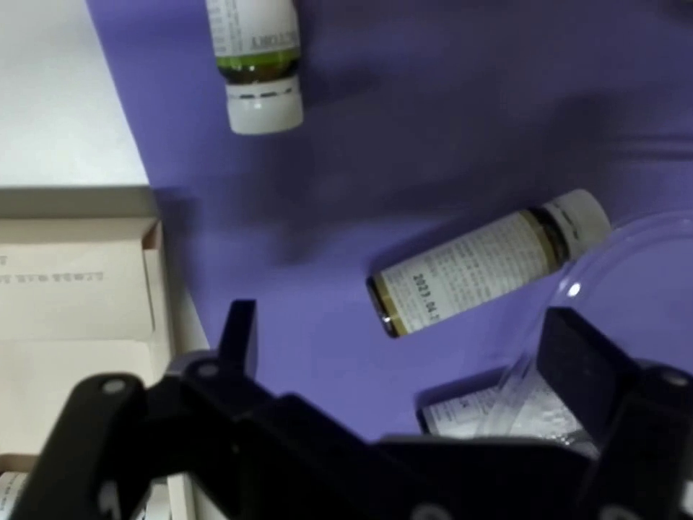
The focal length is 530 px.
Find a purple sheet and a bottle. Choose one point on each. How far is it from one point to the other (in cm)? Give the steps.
Purple sheet: pixel (490, 103), depth ≈ 17.2 cm
Bottle: pixel (522, 246), depth ≈ 17.2 cm
Offset across the image ≈ 4.8 cm
Depth offset = 17.2 - 17.2 = 0.0 cm
Straight-line distance = sqrt(offset across the image^2 + depth offset^2) = sqrt(4.8^2 + 0.0^2) = 4.8 cm
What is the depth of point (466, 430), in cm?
21.0
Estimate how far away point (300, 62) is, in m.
0.164
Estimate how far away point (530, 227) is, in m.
0.172
